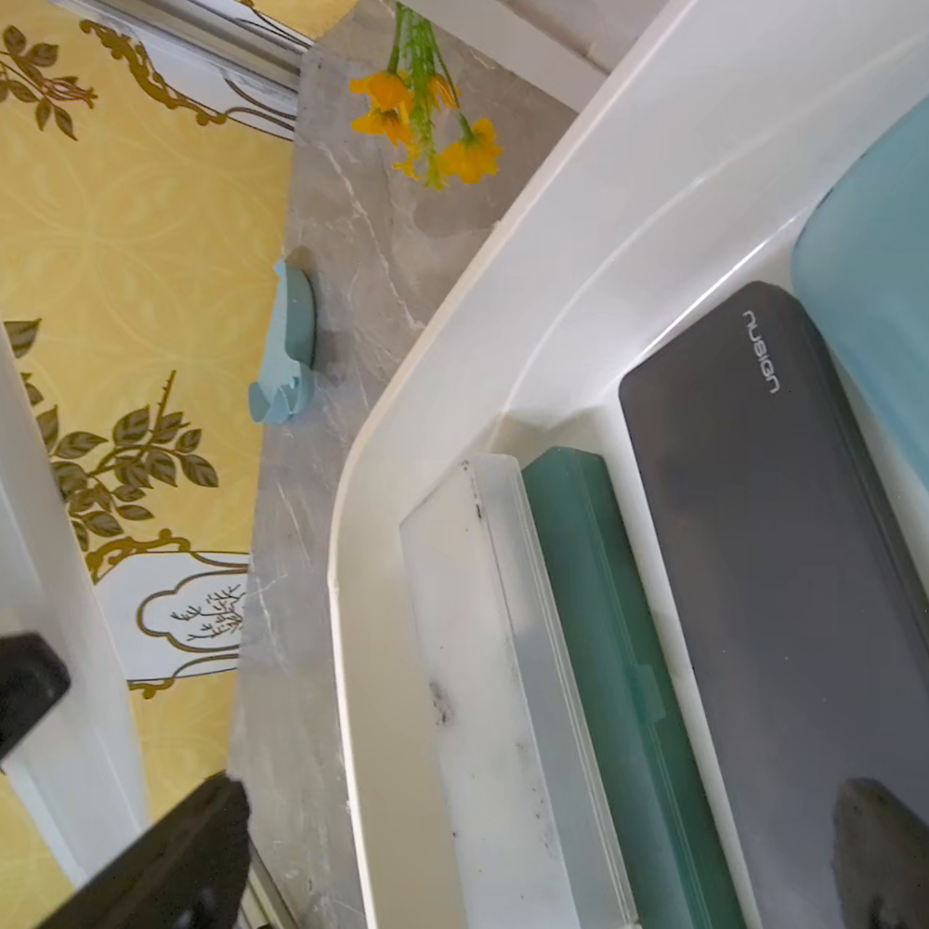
The side of the gripper that the black case at (x=806, y=590) is on is the right.
The approach-axis offset between the TCP and the black case at (x=806, y=590) is 8.3 centimetres.
